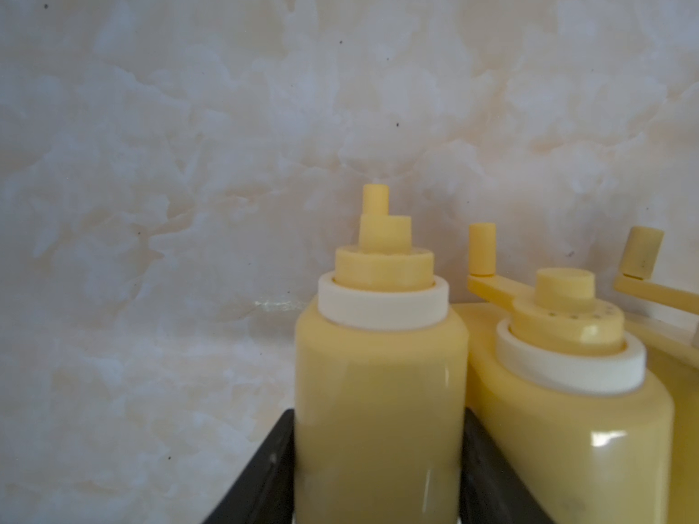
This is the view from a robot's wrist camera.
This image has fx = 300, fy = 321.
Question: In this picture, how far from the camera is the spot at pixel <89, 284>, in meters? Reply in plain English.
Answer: Close to 0.159 m.

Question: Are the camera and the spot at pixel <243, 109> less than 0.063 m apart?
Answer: No.

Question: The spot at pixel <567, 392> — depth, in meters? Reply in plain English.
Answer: About 0.065 m.

